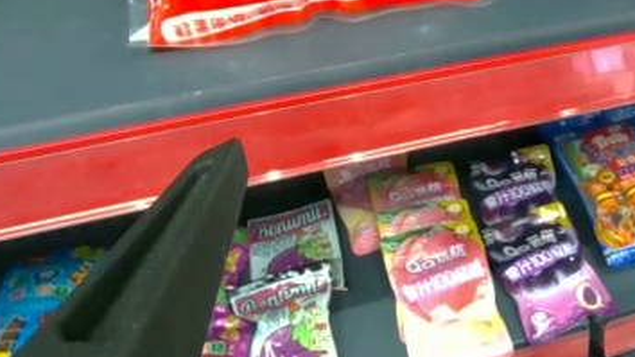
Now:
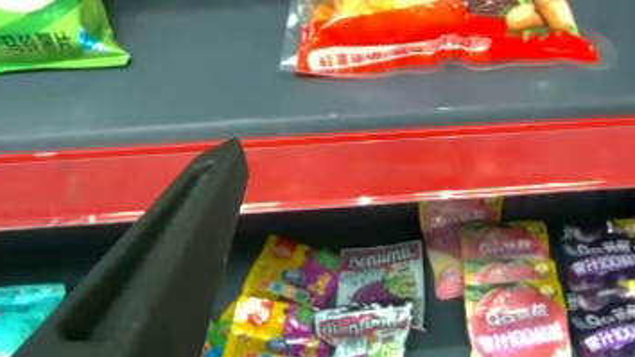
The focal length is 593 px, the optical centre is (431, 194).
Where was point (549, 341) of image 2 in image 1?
[471, 279]
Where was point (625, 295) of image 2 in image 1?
[537, 221]
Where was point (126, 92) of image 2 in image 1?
out of view
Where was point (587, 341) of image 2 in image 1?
[507, 272]
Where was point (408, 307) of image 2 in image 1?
[325, 269]
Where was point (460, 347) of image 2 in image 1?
[384, 299]
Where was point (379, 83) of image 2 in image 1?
[248, 48]
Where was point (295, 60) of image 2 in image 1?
[146, 33]
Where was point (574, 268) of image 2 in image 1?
[486, 203]
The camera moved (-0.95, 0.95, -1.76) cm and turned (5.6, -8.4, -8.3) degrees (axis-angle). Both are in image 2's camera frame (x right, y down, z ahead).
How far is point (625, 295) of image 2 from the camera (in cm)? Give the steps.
In image 1: (537, 221)
Lens distortion: small
Without the rotation = (537, 221) rotated by (-5.6, 8.4, 8.3) degrees = (622, 304)
Shift in y = 304 - 295 = 9 px, too small to triangulate
Estimated depth: about 71.7 cm
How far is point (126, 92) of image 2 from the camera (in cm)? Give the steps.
In image 1: out of view, so can't triangulate
Estimated depth: about 34.1 cm
